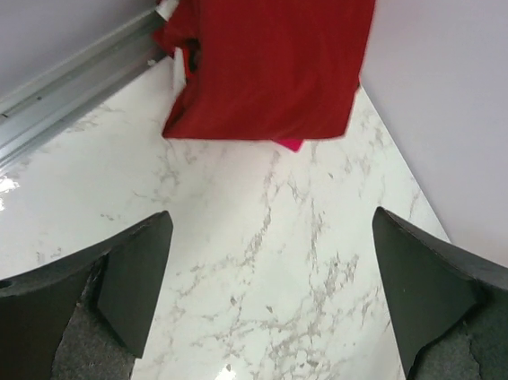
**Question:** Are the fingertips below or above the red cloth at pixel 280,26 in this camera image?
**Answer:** Below.

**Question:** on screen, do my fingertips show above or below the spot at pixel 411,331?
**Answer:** Above.

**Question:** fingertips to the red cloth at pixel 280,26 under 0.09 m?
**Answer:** No.

